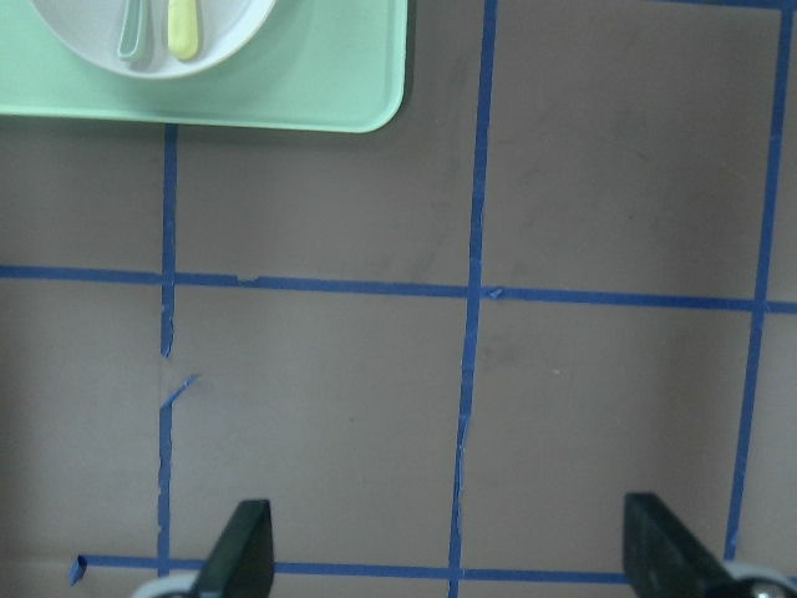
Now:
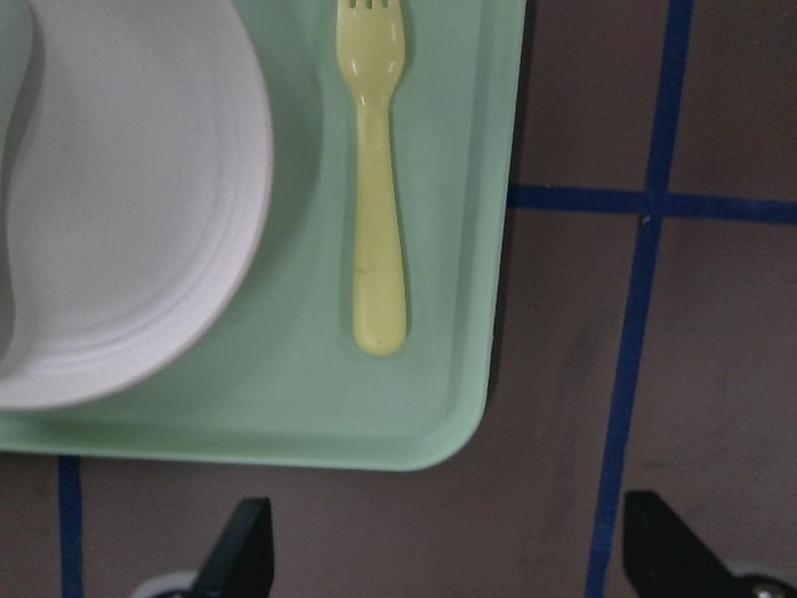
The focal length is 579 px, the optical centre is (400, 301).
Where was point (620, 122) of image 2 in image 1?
out of view
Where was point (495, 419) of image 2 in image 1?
[412, 113]
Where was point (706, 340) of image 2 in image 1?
[528, 66]
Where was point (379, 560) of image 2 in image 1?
[349, 201]
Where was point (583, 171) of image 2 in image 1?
out of view
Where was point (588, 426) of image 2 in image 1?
[465, 118]
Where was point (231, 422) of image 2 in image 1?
[265, 115]
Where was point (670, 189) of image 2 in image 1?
out of view
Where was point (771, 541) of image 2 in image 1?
[578, 191]
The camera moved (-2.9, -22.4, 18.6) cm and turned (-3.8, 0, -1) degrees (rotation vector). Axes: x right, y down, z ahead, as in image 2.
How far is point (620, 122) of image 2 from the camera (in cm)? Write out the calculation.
Same point in image 1: out of view, so can't triangulate
Estimated depth ≈ 23.0 cm
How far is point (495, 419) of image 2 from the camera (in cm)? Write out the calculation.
Same point in image 1: (412, 113)
Lens distortion: small
Corrected for the turn = (412, 113) rotated by (3.8, 0, 1) degrees = (416, 70)
Disparity in y = 70 - 419 = -349 px
Pixels from centre = 70 - 301 = -231 px
Depth = (focal length · move down - pixels from centre · move ahead) / disparity = (579 · (-22.4) - (-231) · 18.6) / (-349) = (-12969.6 - (-4296.6)) / (-349) = -8673 / (-349) = 24.9 cm
